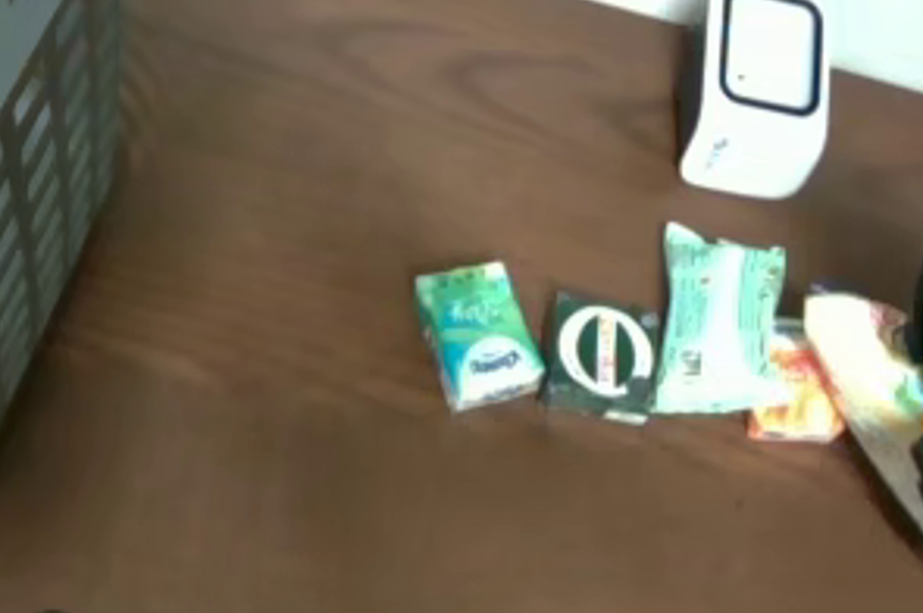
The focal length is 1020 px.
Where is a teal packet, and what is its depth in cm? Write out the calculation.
Position in the image: (467, 311)
Opposite edges: (458, 270), (500, 398)
Apparent span = √((500 − 458)² + (398 − 270)²) = 135 px
Physical span ≈ 7.6 cm
Depth = focal length × physical span ÷ apparent span = 1020 × 7.6 ÷ 135 = 57.4 cm
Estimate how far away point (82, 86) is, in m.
0.40
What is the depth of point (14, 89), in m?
0.28
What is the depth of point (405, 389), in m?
0.56
